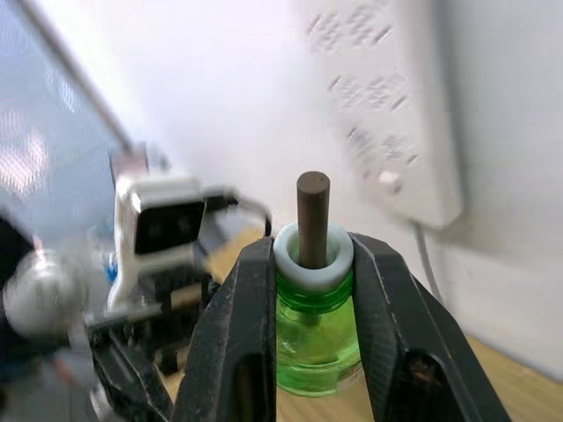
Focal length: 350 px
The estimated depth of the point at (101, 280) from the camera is 293 mm.
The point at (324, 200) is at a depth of 76 mm.
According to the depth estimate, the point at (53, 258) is 281 mm from the camera.
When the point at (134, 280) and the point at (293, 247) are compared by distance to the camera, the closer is the point at (293, 247).
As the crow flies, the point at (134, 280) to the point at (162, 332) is 35 mm.
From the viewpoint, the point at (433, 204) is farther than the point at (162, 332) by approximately 57 mm.
